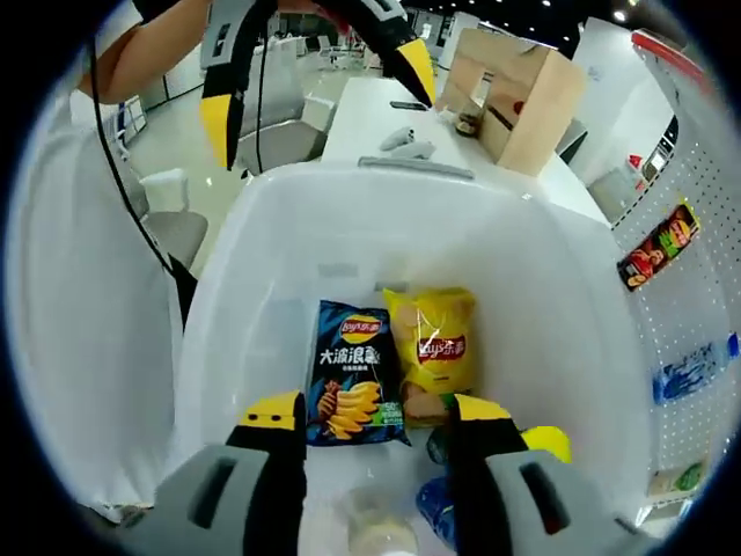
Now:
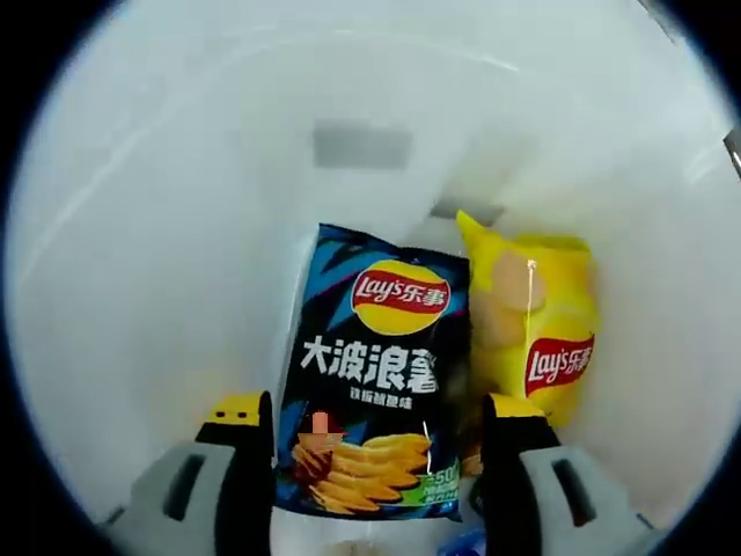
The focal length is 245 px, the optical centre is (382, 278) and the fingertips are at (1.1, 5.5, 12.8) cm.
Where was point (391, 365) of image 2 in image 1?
[358, 354]
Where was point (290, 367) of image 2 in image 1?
[314, 364]
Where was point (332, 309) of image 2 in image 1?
[332, 338]
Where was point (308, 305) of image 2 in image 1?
[320, 337]
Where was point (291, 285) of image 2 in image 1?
[310, 327]
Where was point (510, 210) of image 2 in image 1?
[410, 282]
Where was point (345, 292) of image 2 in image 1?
[337, 330]
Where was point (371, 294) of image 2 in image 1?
[348, 329]
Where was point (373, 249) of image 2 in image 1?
[347, 310]
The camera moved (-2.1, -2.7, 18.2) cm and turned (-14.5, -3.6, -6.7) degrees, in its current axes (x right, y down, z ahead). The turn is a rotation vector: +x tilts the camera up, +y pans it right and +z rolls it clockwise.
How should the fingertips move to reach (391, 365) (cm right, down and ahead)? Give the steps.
Same point in image 1: (358, 354)
Lens distortion: small
Corrected for the turn = (358, 354) rotated by (14.5, 3.6, 6.7) degrees = (369, 287)
Shift in y = 287 − 365 = -78 px
Pixels from centre = 287 − 278 = 9 px
Depth = (focal length × move down − pixels from centre × move ahead) ÷ shift = (245 × (-2.7) − 9 × 18.2) ÷ (-78) = (-661.5 − 163.8) ÷ (-78) = -825.3 ÷ (-78) = 10.6 cm
Right of the camera = (x − centre x) × depth ÷ focal length = (391 − 382) × 10.6 ÷ 245 = 0.4 cm
Down from the camera = (y − centre y) × depth ÷ focal length = (365 − 278) × 10.6 ÷ 245 = 3.8 cm
Offset = (right, down, depth) − fingertips = (0.4, 3.8, 10.6) − (1.1, 5.5, 12.8) = (-0.7, -1.7, -2.2) cm
Between the fingers? maybe
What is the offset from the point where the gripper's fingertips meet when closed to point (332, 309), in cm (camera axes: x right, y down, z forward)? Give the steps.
Same point in image 1: (332, 338)
Lens distortion: too large to triangulate
Depth ≈ 13.6 cm
Right of the camera = (x − centre x) × depth ÷ focal length = (332 − 382) × 13.6 ÷ 245 = -2.8 cm
Down from the camera = (y − centre y) × depth ÷ focal length = (309 − 278) × 13.6 ÷ 245 = 1.7 cm
Offset = (right, down, depth) − fingertips = (-2.8, 1.7, 13.6) − (1.1, 5.5, 12.8) = (-3.9, -3.8, 0.8) cm
Between the fingers? no
